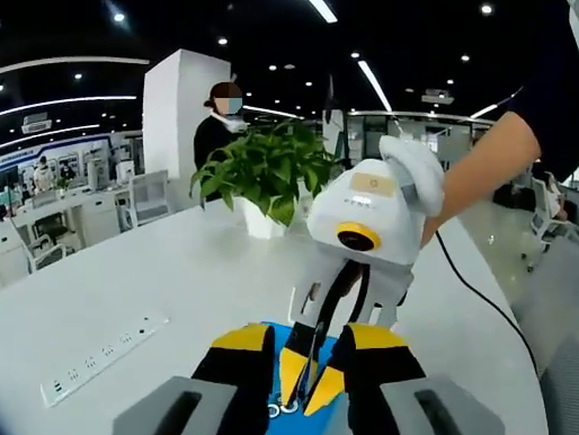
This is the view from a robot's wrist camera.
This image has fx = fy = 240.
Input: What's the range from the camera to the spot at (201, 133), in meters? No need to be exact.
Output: The depth is 1.50 meters.
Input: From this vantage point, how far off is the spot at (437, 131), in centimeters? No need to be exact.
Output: 471 centimeters, roughly.
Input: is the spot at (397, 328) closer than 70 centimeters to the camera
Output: Yes.
